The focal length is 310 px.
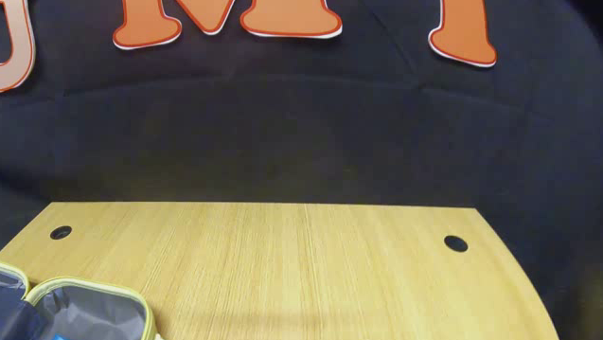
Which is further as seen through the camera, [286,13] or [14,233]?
[14,233]

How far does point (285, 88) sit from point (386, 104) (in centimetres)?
17.4

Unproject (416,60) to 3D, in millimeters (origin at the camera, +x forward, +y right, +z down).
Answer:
(460, 209, -215)

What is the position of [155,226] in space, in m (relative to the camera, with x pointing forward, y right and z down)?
(0.528, -0.280, 0.121)

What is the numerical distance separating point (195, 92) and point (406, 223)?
1.622 feet

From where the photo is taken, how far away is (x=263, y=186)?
0.59 m

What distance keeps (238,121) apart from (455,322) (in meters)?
0.51

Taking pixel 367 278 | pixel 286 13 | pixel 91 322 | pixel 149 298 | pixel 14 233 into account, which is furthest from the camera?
pixel 14 233

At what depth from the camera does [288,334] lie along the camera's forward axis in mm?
343

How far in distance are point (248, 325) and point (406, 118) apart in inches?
18.03

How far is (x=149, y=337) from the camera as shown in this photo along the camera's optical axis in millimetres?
249

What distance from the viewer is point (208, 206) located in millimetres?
608

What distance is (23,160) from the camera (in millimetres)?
481

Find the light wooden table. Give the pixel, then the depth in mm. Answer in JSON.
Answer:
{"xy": [319, 295], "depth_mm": 415}

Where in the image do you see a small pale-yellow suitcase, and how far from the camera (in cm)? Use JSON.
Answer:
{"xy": [18, 331], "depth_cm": 19.7}

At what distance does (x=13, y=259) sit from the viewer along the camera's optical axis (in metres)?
0.38

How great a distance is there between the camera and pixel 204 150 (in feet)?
1.75

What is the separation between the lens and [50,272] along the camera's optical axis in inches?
14.64

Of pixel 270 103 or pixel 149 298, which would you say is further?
pixel 270 103
